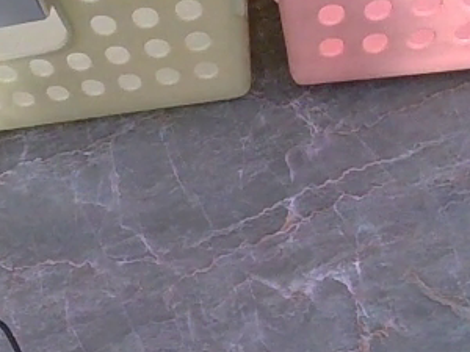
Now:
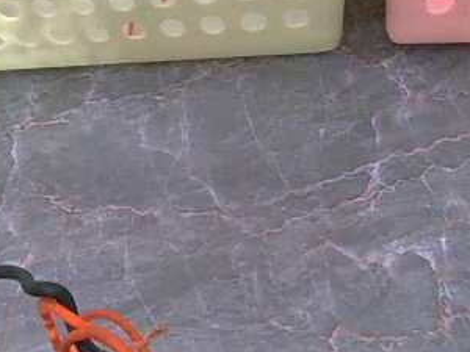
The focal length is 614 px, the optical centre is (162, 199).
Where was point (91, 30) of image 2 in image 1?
[17, 96]
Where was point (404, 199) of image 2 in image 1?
[320, 229]
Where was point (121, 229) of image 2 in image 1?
[60, 282]
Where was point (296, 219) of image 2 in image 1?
[223, 257]
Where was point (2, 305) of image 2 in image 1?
out of view
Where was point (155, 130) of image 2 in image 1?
[87, 184]
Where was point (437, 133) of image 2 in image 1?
[345, 165]
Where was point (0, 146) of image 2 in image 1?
out of view
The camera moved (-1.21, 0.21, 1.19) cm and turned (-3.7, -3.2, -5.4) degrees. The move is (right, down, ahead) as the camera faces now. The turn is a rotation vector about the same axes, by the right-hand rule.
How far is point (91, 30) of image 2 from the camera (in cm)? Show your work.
In image 1: (17, 96)
Lens distortion: small
With the camera's turn undone = (17, 96) rotated by (3.7, 3.2, 5.4) degrees = (63, 44)
Parallax in x = 63 - 91 = -28 px
Pixels from centre = 63 - 162 = -99 px
Depth = (focal length × move right - pixels from centre × move ahead) / parallax = (614 × (-1.21) - (-99) × 1.19) / (-28) = (-742.94 - (-117.81)) / (-28) = -625.13 / (-28) = 22.3 cm
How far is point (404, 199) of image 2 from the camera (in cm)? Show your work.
In image 1: (320, 229)
Lens distortion: small
With the camera's turn undone = (320, 229) rotated by (3.7, 3.2, 5.4) degrees = (355, 206)
Parallax in x = 355 - 404 = -49 px
Pixels from centre = 355 - 162 = 193 px
Depth = (focal length × move right - pixels from centre × move ahead) / parallax = (614 × (-1.21) - 193 × 1.19) / (-49) = (-742.94 - 229.67) / (-49) = -972.61 / (-49) = 19.8 cm
